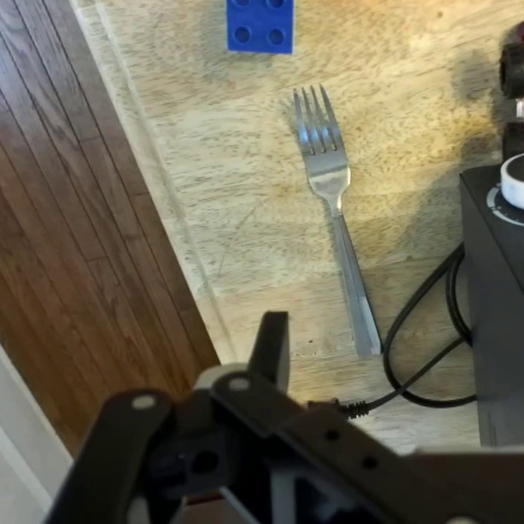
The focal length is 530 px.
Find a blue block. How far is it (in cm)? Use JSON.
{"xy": [247, 30], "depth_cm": 25.6}
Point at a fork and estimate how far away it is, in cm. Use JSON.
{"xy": [318, 128], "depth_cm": 31.9}
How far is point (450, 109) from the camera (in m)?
0.319
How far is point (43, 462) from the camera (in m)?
1.606
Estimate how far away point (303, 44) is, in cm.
30.1
